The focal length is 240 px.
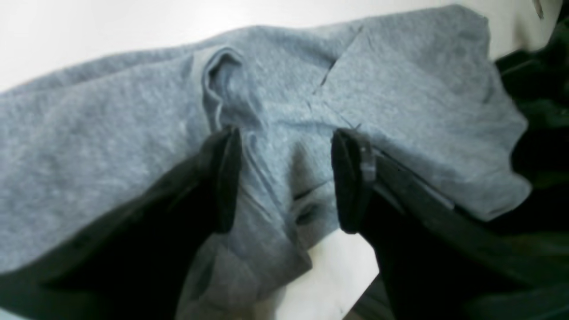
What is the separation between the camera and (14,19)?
12.6 centimetres

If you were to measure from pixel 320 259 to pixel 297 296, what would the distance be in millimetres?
29

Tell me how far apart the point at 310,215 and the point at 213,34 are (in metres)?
0.140

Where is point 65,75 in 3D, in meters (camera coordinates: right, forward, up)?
(-0.121, 0.129, 0.047)

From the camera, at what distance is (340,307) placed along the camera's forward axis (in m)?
0.178

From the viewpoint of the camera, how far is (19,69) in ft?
0.410

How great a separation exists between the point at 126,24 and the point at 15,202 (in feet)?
0.369

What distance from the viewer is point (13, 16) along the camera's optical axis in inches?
4.97

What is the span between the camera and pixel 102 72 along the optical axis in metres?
0.134

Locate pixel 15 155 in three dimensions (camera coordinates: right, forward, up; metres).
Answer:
(-0.130, 0.112, 0.003)

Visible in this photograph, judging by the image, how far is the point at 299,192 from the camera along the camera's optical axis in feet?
0.531

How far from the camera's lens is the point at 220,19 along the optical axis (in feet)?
0.542

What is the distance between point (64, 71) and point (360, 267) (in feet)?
0.748

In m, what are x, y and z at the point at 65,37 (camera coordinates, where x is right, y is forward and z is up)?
(-0.126, 0.134, 0.071)

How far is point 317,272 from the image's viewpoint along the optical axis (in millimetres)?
173

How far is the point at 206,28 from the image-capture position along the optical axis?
16.1cm
